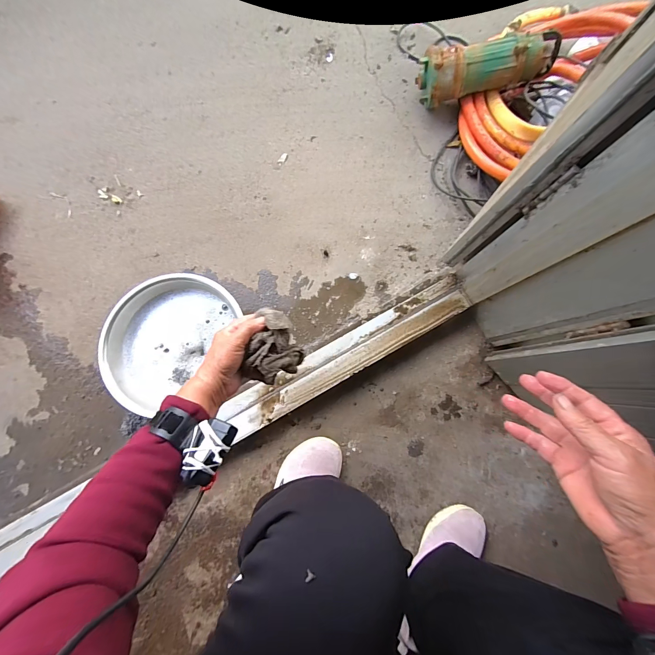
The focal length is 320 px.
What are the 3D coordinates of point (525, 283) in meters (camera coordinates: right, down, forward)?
(0.313, -0.069, 0.504)

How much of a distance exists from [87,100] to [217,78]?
0.379 metres

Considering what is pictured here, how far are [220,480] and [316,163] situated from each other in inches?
32.34

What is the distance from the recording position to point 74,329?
0.774 meters

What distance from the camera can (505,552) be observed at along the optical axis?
624 mm

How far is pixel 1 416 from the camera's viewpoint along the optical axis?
2.397ft

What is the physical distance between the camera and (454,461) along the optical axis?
64.8 cm

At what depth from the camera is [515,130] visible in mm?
855

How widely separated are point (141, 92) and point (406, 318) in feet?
3.322

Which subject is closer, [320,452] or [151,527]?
[151,527]

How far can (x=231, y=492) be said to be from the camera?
24.65 inches

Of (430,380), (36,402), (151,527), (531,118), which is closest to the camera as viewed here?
(151,527)

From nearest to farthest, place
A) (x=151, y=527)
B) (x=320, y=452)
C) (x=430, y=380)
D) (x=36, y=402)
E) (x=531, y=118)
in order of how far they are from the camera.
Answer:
(x=151, y=527), (x=320, y=452), (x=430, y=380), (x=36, y=402), (x=531, y=118)

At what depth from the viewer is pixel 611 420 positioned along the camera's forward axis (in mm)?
274

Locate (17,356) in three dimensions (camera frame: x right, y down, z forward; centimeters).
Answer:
(-74.2, 6.8, 76.1)

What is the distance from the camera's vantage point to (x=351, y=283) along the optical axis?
806 mm

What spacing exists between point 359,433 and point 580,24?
126.7 cm

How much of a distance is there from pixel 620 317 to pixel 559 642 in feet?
1.153

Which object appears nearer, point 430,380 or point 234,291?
point 430,380

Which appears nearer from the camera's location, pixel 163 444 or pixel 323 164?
pixel 163 444

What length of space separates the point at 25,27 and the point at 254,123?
0.876 m

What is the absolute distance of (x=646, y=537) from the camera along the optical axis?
22.8cm

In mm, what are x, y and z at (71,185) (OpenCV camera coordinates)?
(-693, -384, 861)
